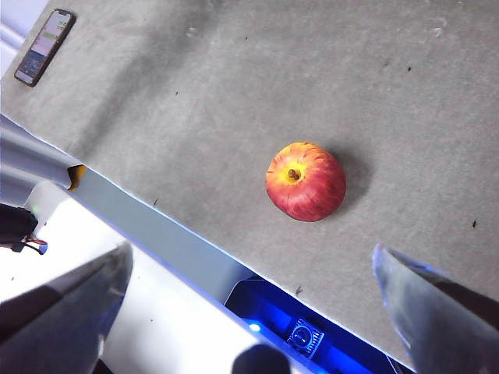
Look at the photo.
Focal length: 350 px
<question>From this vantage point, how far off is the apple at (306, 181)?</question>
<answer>about 11.7 inches</answer>
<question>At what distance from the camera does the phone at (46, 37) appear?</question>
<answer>about 26.9 inches</answer>
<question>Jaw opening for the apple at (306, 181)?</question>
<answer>about 2.9 inches</answer>
